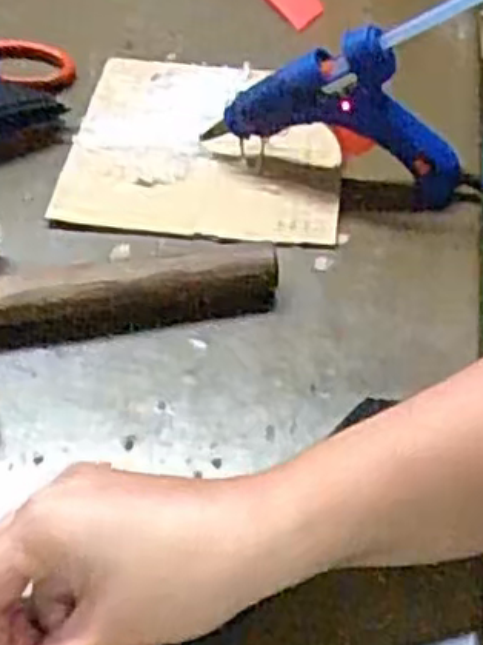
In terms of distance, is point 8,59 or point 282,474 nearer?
point 282,474

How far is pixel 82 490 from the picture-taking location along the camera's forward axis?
33.2cm

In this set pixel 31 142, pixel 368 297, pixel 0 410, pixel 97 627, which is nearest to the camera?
pixel 97 627

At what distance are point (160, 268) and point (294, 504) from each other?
15.9cm

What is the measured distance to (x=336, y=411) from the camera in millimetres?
430

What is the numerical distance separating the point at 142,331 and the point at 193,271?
0.038m

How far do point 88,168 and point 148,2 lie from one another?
0.846 feet

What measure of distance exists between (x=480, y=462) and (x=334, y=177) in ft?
0.766

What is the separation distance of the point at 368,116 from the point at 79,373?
202mm

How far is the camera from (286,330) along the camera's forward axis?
0.458 m

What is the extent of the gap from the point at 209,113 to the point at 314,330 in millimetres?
169

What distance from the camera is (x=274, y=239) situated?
1.643 ft

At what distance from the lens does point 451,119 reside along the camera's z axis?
1171 mm

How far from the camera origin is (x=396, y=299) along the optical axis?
0.472 meters

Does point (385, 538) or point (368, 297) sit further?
point (368, 297)

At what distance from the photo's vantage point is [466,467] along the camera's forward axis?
1.128 ft

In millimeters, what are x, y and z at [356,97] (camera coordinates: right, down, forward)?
(61, -119, 484)

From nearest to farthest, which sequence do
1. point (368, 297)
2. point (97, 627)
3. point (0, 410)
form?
point (97, 627) < point (0, 410) < point (368, 297)

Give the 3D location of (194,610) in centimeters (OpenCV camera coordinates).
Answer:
(-1.6, 9.7, 32.7)

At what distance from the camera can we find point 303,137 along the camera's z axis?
1.737ft

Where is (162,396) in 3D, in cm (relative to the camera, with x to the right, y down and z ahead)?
(-3.6, 3.3, 43.3)

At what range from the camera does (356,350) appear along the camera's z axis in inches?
17.84

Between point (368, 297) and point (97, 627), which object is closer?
point (97, 627)
